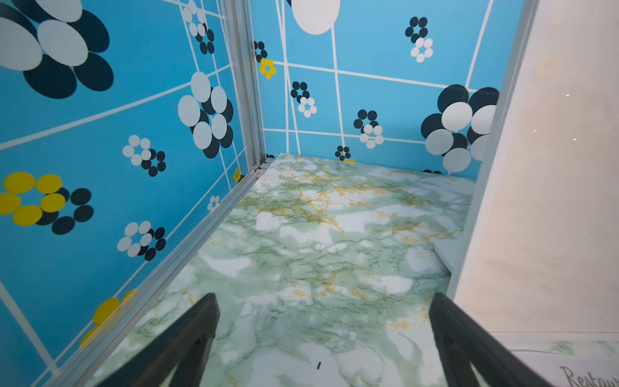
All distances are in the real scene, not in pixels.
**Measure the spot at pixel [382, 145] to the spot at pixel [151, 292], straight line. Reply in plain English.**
About 19.1 inches apart.

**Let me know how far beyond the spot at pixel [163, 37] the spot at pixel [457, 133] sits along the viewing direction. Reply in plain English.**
Roughly 6.0 inches.

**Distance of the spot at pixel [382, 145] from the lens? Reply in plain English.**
Around 19.9 inches.

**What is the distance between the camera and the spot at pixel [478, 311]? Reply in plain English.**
Somewhere near 8.8 inches.

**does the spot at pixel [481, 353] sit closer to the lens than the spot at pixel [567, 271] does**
Yes.

